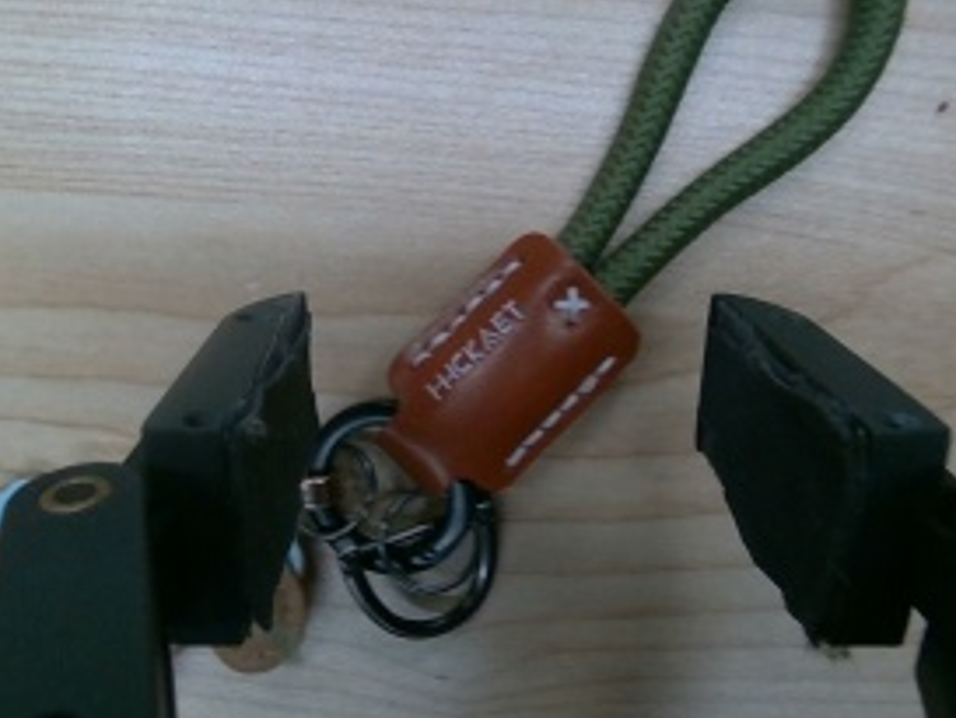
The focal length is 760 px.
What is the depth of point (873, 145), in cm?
11.5
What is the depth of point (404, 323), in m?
0.122
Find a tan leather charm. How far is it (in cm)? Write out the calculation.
Pixel: (506, 369)
Opposite edges: (406, 469), (594, 281)
Span in pixels = sqrt((594 - 406)^2 + (469 - 281)^2) = 266 px
True span ≈ 3.8 cm
Depth = focal length * true span / span in pixels = 760 * 3.8 / 266 = 10.9 cm
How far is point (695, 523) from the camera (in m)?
0.121
